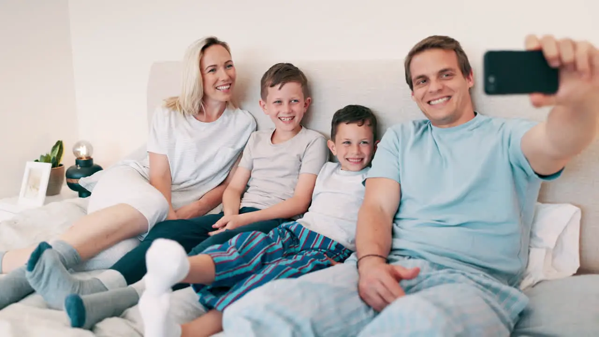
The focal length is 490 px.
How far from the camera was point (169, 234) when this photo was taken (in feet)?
4.97

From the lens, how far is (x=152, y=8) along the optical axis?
8.27 feet

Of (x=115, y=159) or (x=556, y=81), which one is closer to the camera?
(x=556, y=81)

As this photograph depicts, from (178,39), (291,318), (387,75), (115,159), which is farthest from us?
(115,159)

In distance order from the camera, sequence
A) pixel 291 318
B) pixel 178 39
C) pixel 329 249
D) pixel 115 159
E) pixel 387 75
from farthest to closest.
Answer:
pixel 115 159 > pixel 178 39 > pixel 387 75 > pixel 329 249 > pixel 291 318

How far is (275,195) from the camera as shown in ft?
5.72

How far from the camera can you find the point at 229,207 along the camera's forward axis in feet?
5.69

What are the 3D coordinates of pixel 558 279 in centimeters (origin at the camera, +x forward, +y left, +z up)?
(129, -69, -30)

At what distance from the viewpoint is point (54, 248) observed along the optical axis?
1360 mm

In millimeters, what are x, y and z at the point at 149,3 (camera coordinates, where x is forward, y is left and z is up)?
(2529, 784, 862)

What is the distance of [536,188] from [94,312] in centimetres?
113

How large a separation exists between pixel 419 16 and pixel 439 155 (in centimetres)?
65

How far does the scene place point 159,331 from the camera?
0.95 meters

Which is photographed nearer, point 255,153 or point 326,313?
point 326,313

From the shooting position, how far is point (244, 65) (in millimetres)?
2039

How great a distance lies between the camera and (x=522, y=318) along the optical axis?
3.78ft

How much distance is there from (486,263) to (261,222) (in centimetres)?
70

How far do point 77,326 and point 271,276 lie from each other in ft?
1.45

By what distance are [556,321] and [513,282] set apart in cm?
19

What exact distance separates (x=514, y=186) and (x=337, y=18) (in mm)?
1025

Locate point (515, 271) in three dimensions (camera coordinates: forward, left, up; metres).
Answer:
(1.22, -0.55, -0.26)

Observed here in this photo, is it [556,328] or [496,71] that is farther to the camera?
[556,328]

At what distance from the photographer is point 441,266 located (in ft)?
3.97
